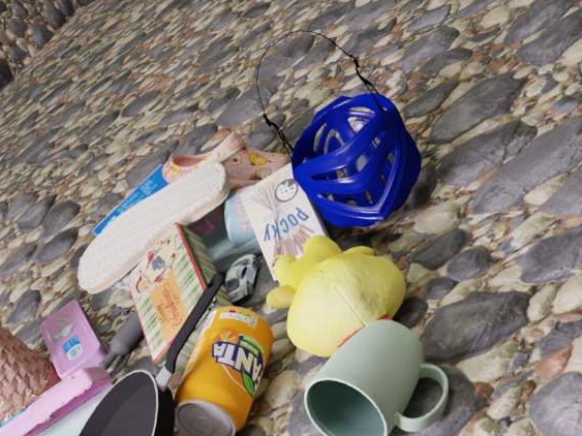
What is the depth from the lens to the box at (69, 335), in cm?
136.5
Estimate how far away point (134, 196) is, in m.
1.47
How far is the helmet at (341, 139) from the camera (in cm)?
113.0
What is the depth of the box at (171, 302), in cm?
120.1
